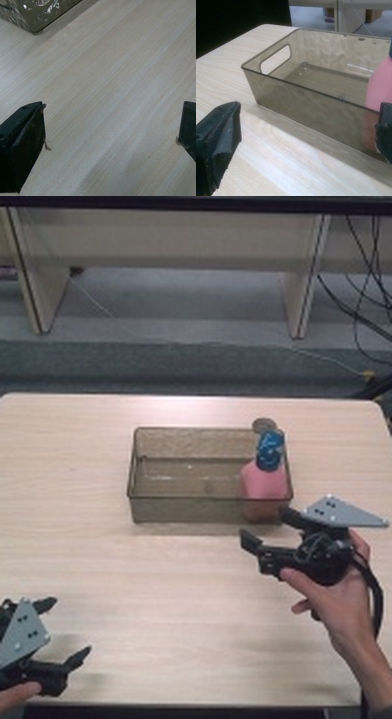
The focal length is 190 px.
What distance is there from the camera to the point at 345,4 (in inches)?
60.03

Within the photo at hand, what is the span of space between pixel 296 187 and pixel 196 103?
0.264 m

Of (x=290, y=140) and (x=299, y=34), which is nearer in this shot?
(x=290, y=140)

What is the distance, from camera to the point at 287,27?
1.970 ft

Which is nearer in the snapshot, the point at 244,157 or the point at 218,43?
the point at 244,157

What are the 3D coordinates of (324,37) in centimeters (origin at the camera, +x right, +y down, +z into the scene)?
(5.5, -11.0, 34.4)

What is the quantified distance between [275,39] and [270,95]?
12.12 inches

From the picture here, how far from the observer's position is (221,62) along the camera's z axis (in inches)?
18.94

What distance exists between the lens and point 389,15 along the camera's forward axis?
204.4 cm

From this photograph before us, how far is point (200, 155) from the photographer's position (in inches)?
2.49

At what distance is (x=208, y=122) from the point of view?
7.4cm

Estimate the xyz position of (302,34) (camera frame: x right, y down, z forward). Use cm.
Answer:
(1.7, -12.3, 36.6)

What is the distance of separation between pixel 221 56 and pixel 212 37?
68.8 centimetres

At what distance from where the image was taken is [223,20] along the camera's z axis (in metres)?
1.128

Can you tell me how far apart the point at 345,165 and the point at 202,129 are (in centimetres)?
19.3

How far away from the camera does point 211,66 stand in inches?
18.76

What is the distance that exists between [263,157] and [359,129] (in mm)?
128

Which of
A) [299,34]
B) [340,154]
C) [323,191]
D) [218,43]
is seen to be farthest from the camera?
[218,43]

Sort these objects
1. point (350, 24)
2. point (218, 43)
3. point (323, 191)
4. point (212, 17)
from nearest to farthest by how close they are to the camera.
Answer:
point (323, 191) → point (212, 17) → point (218, 43) → point (350, 24)

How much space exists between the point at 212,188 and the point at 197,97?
356 millimetres

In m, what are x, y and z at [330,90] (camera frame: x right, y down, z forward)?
(0.063, -0.013, 0.328)

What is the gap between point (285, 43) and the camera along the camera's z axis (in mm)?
349

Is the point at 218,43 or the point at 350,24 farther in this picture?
the point at 350,24
